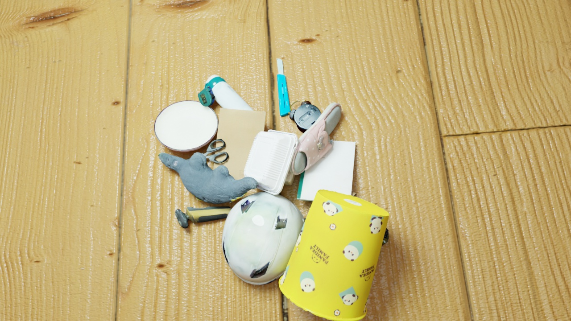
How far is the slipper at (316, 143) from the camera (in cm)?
117.4
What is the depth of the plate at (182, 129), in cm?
125.6
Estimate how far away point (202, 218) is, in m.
1.161
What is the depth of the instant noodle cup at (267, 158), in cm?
112.0
